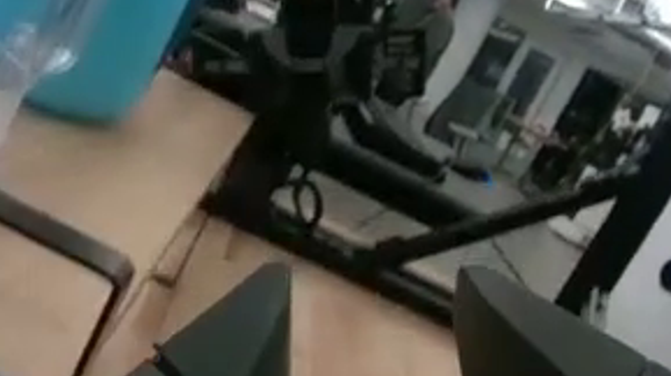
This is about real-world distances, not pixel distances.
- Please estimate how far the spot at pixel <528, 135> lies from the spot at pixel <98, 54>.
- The actual distance between the spot at pixel <528, 135> and the spot at pixel <98, 54> is close to 462.9 centimetres.
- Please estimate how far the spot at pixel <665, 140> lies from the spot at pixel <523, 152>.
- The actual distance between the spot at pixel <665, 140> and the spot at pixel <523, 152> is close to 411.0 centimetres.
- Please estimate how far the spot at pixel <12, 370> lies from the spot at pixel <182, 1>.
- The actual distance between the spot at pixel <12, 370> and the spot at pixel <182, 1> is close to 21.9 centimetres.
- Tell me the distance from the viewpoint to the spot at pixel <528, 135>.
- Along the camera's viewing axis, the spot at pixel <528, 135> is 476.1 centimetres out.
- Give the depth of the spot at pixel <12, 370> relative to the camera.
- The spot at pixel <12, 370> lies at roughly 16.5 centimetres from the camera.
